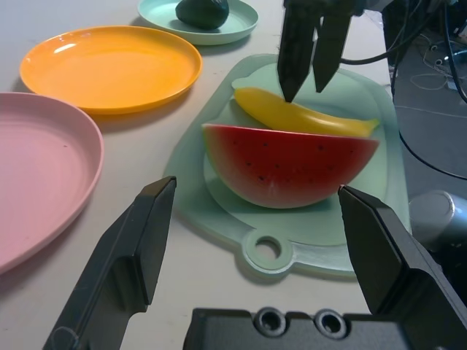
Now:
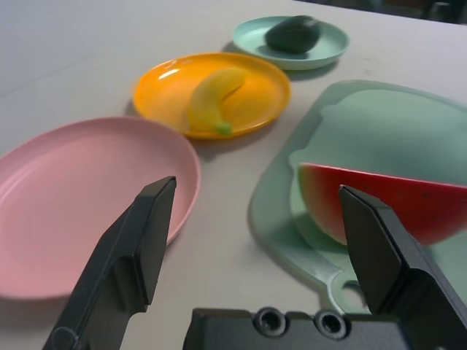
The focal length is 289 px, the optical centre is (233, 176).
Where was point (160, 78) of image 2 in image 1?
[56, 52]
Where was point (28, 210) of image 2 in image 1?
out of view
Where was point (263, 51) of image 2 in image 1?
[173, 25]
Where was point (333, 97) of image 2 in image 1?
[245, 70]
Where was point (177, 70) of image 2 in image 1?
[77, 43]
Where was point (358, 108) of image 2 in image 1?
[268, 79]
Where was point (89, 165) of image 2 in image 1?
out of view
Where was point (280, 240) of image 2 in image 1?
[194, 207]
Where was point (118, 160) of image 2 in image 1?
[5, 141]
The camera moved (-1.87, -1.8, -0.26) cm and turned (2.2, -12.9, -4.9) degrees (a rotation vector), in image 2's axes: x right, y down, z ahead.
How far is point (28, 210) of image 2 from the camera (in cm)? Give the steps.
In image 1: out of view, so can't triangulate
Depth ≈ 24.5 cm
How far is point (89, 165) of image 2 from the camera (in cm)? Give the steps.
In image 1: out of view, so can't triangulate
Depth ≈ 28.2 cm
